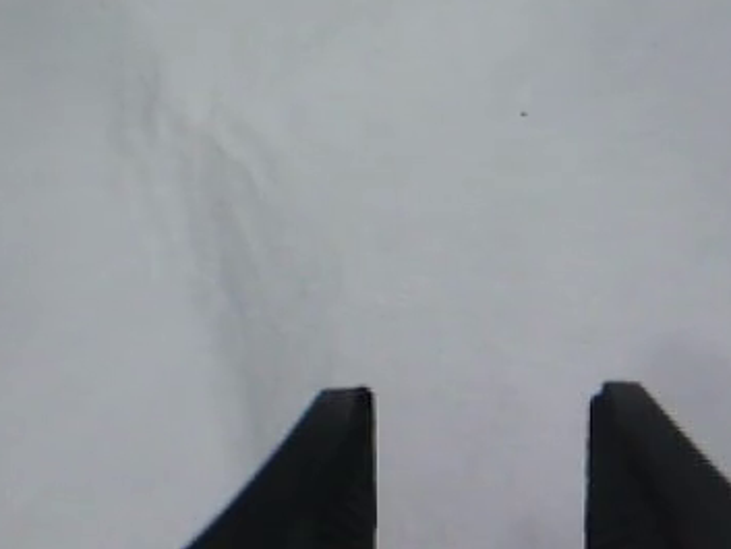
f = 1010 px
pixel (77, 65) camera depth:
38.8cm
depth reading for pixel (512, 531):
21.1cm
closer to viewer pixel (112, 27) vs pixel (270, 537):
Pixel (270, 537)
